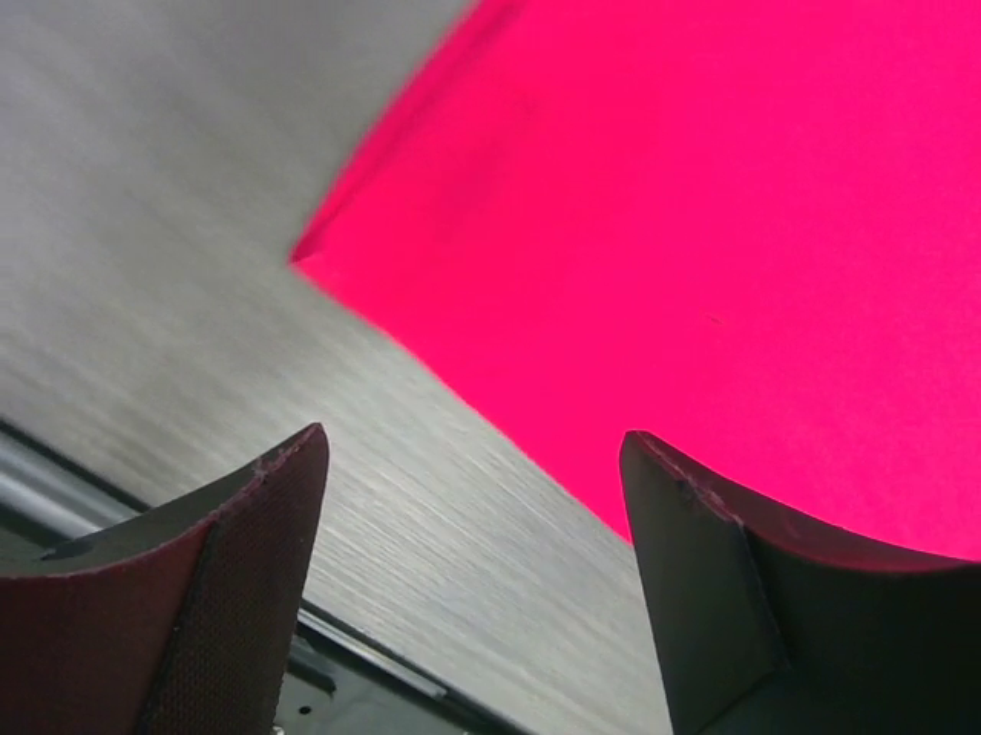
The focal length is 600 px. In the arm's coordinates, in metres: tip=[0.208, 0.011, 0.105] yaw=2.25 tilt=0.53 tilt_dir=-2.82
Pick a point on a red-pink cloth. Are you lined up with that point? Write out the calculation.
Red-pink cloth: at (685, 221)
Going straight down, the gripper lands at: (429, 327)
Gap right in the picture: about 0.104 m
Gap up in the picture: about 0.040 m
Picture right, in the arm's axes = (cos(yaw), sin(yaw)) = (cos(2.25), sin(2.25)) = (-0.628, 0.778)
Picture up, in the arm's axes = (-sin(yaw), cos(yaw)) = (-0.778, -0.628)
Move = gap right * picture right + gap up * picture up = 0.104 * (-0.628, 0.778) + 0.040 * (-0.778, -0.628) = (-0.096, 0.056) m
New position = tip + move = (0.208, 0.011) + (-0.096, 0.056) = (0.112, 0.067) m
Length of the move = sqrt((-0.096)^2 + 0.056^2) = 0.111 m
Lined up (within 0.02 m)? 0.111 >= 0.02, so no
